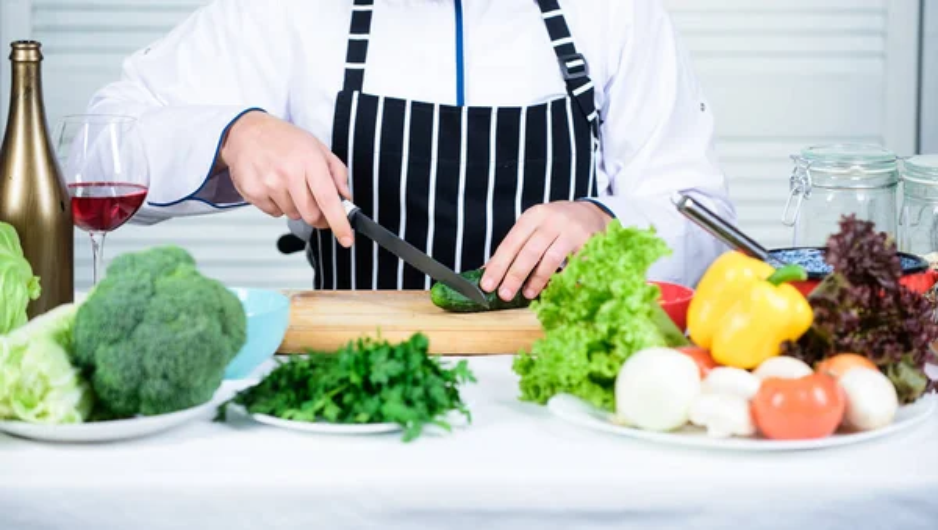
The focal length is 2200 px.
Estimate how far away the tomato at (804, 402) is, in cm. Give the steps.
Opposite edges: (750, 405), (846, 405)
Actual size ≈ 7.3 cm
Apparent size = 846 - 750 = 96 px
Depth = focal length * actual size / apparent size = 2200 * 7.3 / 96 = 167.3 cm
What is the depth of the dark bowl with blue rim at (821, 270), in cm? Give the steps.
Opposite edges: (779, 260), (927, 260)
Actual size ≈ 12.8 cm
Apparent size = 927 - 779 = 148 px
Depth = focal length * actual size / apparent size = 2200 * 12.8 / 148 = 190.3 cm
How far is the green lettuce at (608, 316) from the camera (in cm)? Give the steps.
Opposite edges: (521, 398), (671, 251)
Actual size ≈ 16.9 cm
Apparent size = sqrt((671 - 521)^2 + (398 - 251)^2) = 210 px
Depth = focal length * actual size / apparent size = 2200 * 16.9 / 210 = 177.0 cm
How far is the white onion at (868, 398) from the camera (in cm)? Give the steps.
Opposite edges: (866, 367), (866, 431)
Actual size ≈ 4.9 cm
Apparent size = 431 - 367 = 64 px
Depth = focal length * actual size / apparent size = 2200 * 4.9 / 64 = 168.4 cm
